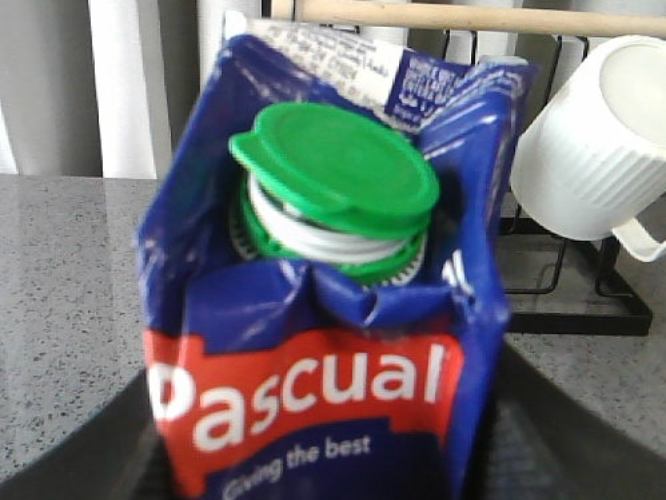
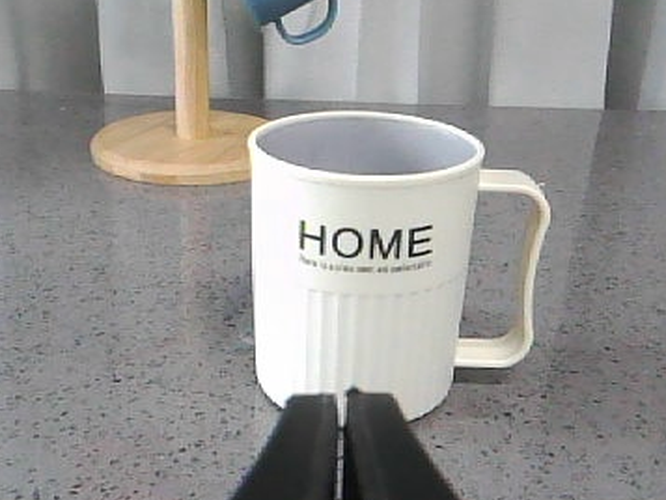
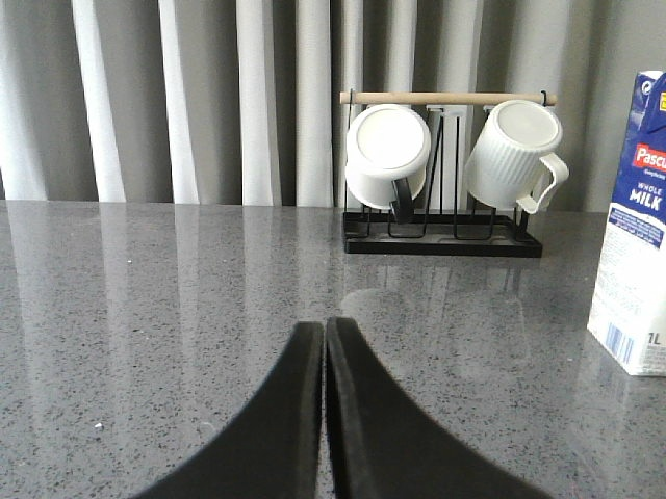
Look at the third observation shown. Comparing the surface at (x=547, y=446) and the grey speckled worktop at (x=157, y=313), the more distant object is the grey speckled worktop at (x=157, y=313).
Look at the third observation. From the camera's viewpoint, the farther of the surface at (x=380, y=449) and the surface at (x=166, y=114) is the surface at (x=166, y=114).
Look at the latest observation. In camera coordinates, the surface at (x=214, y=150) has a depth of 0.76 m.
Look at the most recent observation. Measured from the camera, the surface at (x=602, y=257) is 0.40 m away.
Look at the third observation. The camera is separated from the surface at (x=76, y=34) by 0.71 m.
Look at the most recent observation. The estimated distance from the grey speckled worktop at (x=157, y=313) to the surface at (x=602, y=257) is 0.36 m.
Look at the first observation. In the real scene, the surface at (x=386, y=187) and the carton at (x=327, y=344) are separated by 0.02 m, point to point.
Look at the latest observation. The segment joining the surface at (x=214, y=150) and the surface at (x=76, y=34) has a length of 0.24 m.
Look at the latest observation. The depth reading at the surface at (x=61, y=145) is 0.78 m.
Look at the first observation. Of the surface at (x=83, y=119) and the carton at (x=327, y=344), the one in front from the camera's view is the carton at (x=327, y=344).
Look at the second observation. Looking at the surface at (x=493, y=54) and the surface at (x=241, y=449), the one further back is the surface at (x=493, y=54).
